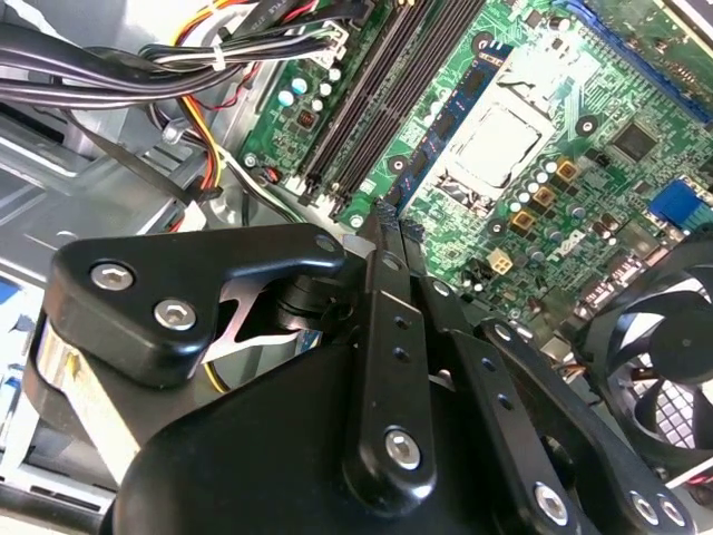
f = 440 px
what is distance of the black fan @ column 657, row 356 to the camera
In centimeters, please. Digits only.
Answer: 20.8
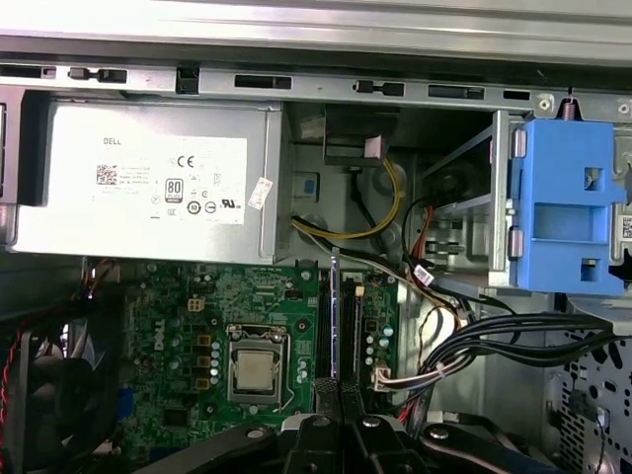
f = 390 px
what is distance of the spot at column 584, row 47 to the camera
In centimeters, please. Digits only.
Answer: 17.9
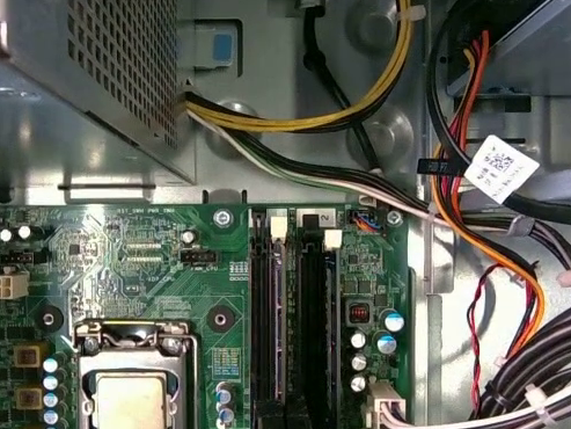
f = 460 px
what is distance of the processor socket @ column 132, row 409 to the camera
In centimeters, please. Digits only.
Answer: 18.4
